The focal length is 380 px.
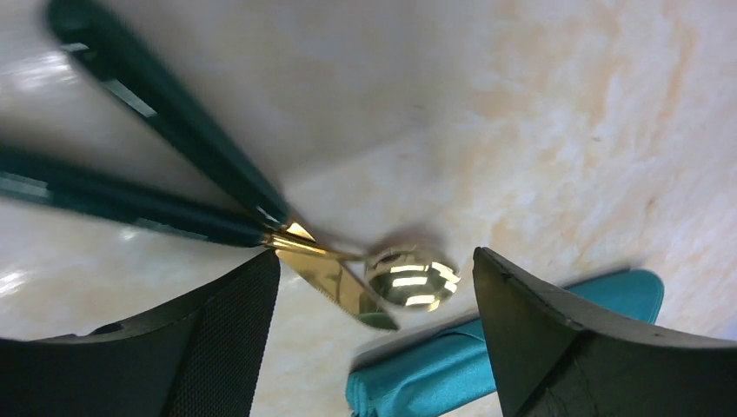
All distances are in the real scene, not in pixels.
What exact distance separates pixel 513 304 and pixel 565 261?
0.561ft

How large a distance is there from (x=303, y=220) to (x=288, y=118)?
4.2 centimetres

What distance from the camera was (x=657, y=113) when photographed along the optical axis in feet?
0.641

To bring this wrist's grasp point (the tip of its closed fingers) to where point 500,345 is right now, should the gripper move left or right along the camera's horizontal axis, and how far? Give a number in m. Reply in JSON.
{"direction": "right", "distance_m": 0.038}

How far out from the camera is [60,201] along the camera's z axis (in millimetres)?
106

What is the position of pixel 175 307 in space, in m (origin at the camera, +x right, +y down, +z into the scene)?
(-0.047, 0.023, 0.088)

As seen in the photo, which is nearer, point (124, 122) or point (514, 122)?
point (124, 122)

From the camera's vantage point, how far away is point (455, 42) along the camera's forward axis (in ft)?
0.420

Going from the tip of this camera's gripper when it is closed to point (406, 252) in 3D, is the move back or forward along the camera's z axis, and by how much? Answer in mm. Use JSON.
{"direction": "forward", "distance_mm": 31}

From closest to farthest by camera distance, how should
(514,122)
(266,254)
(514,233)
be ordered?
(266,254) → (514,122) → (514,233)

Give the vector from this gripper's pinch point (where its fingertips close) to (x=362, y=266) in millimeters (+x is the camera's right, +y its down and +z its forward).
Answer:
(-6, 7, 25)

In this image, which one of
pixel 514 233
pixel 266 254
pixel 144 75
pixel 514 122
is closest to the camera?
pixel 144 75

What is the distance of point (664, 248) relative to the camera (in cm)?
30.6

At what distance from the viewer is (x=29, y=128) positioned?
0.095 metres

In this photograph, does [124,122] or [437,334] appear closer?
[124,122]

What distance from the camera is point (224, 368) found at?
9.7 cm

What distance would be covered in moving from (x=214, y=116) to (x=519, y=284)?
100mm

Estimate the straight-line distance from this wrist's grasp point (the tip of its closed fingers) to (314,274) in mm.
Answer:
32

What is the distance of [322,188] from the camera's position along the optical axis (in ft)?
0.463

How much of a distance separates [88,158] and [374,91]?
87 mm

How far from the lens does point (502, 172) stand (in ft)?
0.574

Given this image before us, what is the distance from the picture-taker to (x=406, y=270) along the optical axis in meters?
0.185

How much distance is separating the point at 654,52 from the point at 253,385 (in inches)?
8.48

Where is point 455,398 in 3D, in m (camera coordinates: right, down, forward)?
(0.056, 0.130, 0.256)

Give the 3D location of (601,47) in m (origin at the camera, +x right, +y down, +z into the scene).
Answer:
(0.095, -0.067, 0.155)

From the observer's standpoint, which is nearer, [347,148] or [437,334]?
[347,148]
